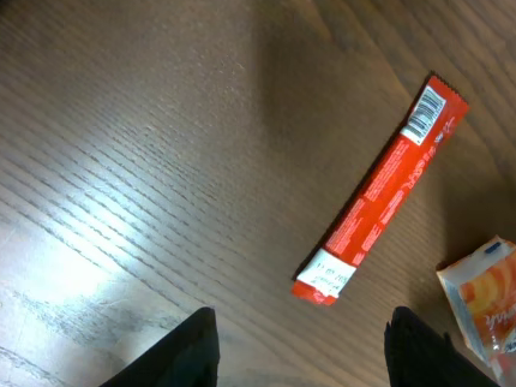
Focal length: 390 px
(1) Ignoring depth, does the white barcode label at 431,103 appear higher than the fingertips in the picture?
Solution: yes
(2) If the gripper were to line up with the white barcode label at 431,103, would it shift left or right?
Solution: right
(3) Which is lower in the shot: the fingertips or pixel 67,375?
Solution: pixel 67,375
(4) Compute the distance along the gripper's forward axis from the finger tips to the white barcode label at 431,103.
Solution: about 0.158 meters
